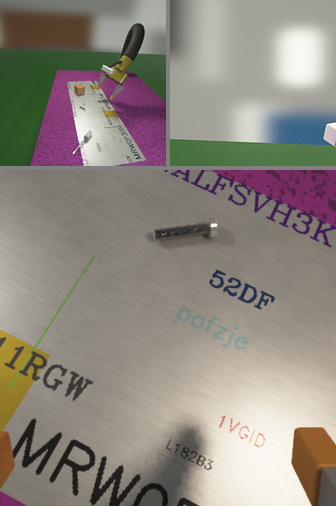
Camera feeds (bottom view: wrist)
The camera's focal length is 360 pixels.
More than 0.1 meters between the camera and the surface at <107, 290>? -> Yes
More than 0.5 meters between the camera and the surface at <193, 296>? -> No
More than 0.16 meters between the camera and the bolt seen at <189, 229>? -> Yes
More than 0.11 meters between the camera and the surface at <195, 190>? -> Yes
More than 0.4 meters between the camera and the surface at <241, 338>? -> No
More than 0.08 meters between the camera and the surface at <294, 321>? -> Yes
